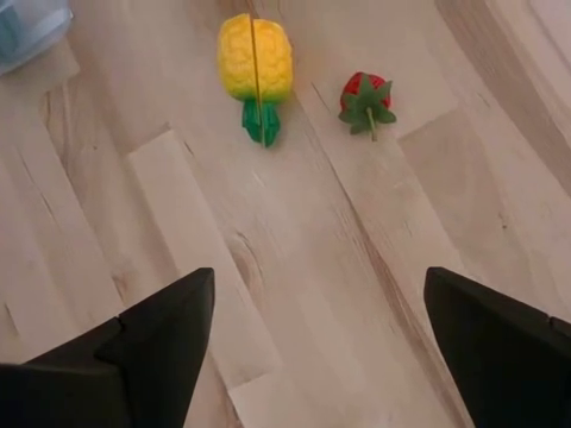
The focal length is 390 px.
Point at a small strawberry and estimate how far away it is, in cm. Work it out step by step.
Position in the image: (365, 99)
Opposite edges: (362, 131), (377, 76)
Apparent size = √((377 - 362)² + (131 - 76)²) = 57 px
Real size ≈ 3.6 cm
Distance from the camera = focal length × real size / apparent size = 390 × 3.6 / 57 = 24.6 cm
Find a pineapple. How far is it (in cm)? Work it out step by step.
Position in the image: (253, 65)
Opposite edges: (223, 80), (292, 80)
Apparent size = 292 - 223 = 69 px
Real size ≈ 4.4 cm
Distance from the camera = focal length × real size / apparent size = 390 × 4.4 / 69 = 24.9 cm
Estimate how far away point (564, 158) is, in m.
0.246
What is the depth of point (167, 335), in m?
0.073
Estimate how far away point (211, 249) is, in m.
0.278
